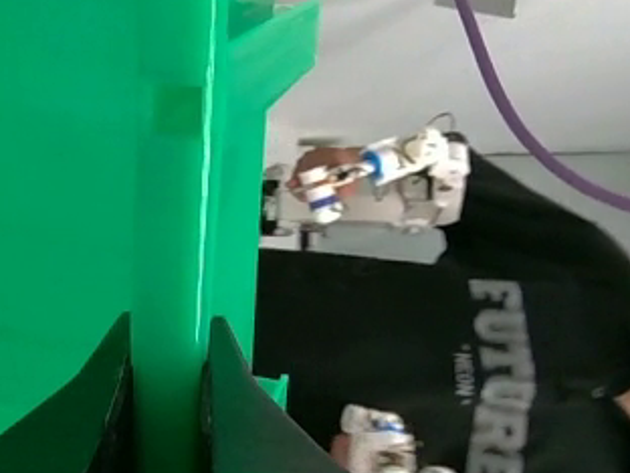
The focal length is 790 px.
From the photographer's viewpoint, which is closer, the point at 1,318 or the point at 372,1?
the point at 1,318

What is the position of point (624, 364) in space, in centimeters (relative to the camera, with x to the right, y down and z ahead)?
(38.7, 16.2, 105.5)

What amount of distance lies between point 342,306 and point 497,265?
229mm

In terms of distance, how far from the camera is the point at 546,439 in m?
1.04

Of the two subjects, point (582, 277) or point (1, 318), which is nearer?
point (1, 318)

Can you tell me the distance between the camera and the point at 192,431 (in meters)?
0.11

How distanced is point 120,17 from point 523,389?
3.080 ft

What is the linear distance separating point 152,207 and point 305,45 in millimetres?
93

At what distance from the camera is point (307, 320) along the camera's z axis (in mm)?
1062

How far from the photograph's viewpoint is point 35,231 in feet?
0.63

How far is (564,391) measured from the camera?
1038 millimetres

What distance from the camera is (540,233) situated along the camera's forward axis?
46.43 inches

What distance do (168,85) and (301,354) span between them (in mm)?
964

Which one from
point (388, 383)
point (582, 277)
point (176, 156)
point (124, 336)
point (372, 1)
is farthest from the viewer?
point (372, 1)

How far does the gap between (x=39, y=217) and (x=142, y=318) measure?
3.74 inches

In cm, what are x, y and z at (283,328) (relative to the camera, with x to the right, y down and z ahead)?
(-4.3, 12.2, 105.5)

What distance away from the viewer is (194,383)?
113mm

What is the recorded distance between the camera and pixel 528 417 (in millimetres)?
1035

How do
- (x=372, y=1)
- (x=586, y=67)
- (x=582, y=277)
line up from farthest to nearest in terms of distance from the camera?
(x=586, y=67), (x=372, y=1), (x=582, y=277)

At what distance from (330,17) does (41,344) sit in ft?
4.57

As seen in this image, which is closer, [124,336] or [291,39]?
[124,336]

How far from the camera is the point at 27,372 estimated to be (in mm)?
207

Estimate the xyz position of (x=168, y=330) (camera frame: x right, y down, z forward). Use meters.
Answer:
(-0.021, 0.013, 0.110)
